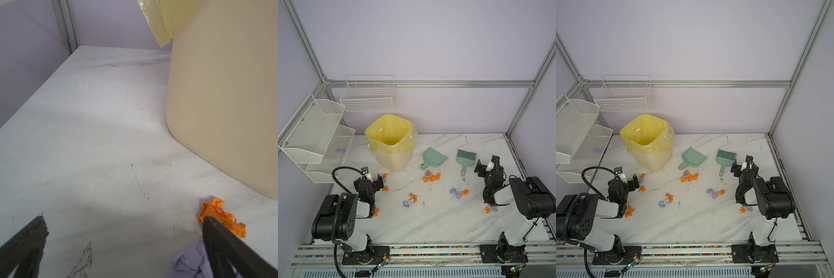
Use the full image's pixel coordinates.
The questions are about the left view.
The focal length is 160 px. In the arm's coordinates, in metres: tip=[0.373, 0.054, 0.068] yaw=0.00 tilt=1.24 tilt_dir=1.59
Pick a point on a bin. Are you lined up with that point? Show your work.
Bin: pixel (256, 96)
Where the gripper would land if lowered straight down: (128, 248)
Gap right in the image ≈ 0.090 m
Gap up in the image ≈ 0.059 m
Image right, in the arm's axes = (cos(yaw), sin(yaw)) = (cos(0.00), sin(0.00)) = (1.000, 0.000)
Image up, in the arm's axes = (-sin(yaw), cos(yaw)) = (0.000, 1.000)
Move = gap right * image right + gap up * image up = 0.090 * (1.000, 0.000) + 0.059 * (0.000, 1.000) = (0.090, 0.059) m
New position = tip + move = (0.373, 0.054) + (0.090, 0.059) = (0.463, 0.113) m
Length of the move = sqrt(0.090^2 + 0.059^2) = 0.108 m
Lined up (within 0.02 m)? 0.108 >= 0.02, so no
